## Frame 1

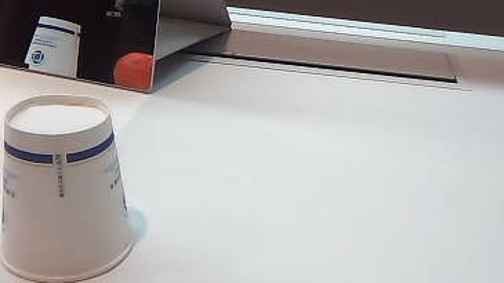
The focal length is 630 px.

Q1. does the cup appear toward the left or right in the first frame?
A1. Left.

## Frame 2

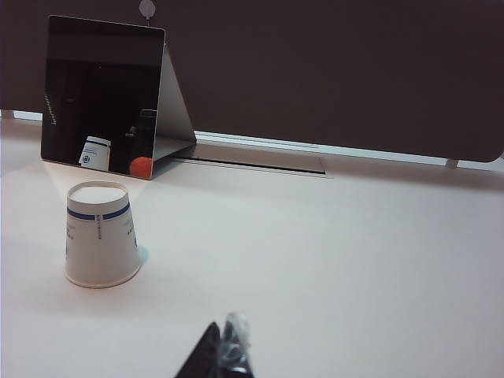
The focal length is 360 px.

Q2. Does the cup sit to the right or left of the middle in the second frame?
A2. Left.

